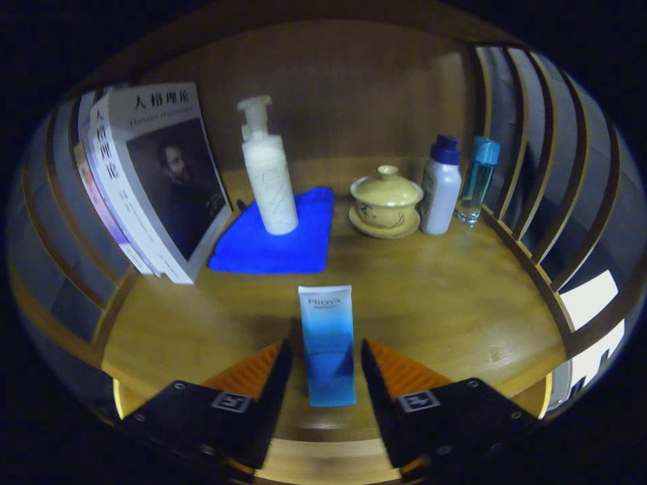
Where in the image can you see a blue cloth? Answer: <298, 249>
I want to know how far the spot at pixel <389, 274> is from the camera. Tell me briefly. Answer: It's about 211 mm away.
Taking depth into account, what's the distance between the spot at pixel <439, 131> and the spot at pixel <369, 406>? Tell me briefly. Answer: About 378 mm.
